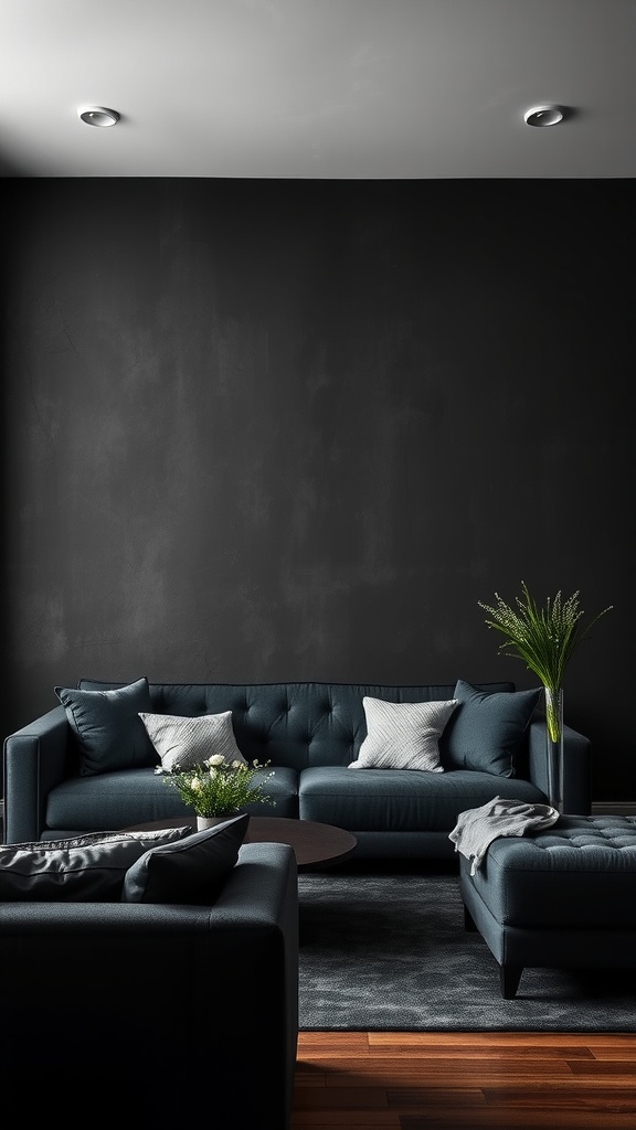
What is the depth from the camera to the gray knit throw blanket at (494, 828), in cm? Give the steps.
Edges: (461, 857), (546, 805)
Actual size parallel to the image plane ≈ 34.3 cm
Size in pixels = √((546 − 461)² + (857 − 805)²) = 100 px
Focal length ≈ 1030 px
Depth = focal length × actual size ÷ size in pixels = 1030 × 34.3 ÷ 100 = 353.3 cm
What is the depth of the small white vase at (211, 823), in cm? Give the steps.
Edges: (195, 818), (231, 818)
Actual size parallel to the image plane ≈ 12.8 cm
Size in pixels = 231 − 195 = 36 px
Depth = focal length × actual size ÷ size in pixels = 1030 × 12.8 ÷ 36 = 366.2 cm
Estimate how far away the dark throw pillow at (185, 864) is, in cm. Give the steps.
Edges: (123, 902), (247, 814)
Actual size parallel to the image plane ≈ 32.0 cm
Size in pixels = √((247 − 123)² + (902 − 814)²) = 152 px
Depth = focal length × actual size ÷ size in pixels = 1030 × 32.0 ÷ 152 = 216.8 cm
